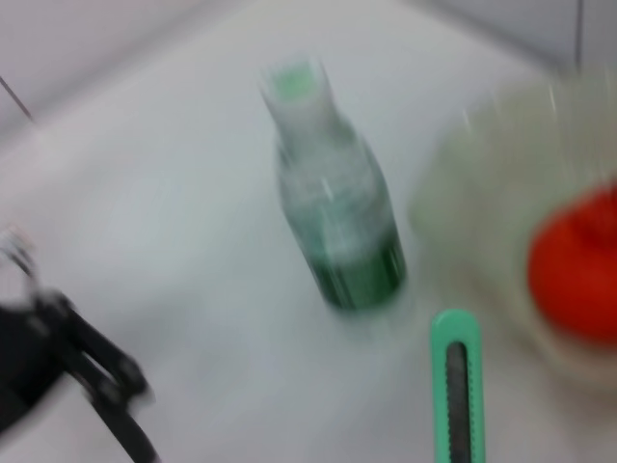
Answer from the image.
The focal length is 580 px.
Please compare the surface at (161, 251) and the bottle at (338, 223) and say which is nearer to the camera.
The bottle at (338, 223)
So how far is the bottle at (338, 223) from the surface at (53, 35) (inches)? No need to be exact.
20 inches
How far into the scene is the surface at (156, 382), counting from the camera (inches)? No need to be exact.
16 inches
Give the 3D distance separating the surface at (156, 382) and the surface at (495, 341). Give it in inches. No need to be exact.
9 inches
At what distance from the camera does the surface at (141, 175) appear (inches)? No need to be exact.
22 inches
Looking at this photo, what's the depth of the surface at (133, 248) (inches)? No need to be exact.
20 inches
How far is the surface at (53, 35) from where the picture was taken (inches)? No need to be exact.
26 inches
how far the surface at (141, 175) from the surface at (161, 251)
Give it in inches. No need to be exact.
4 inches
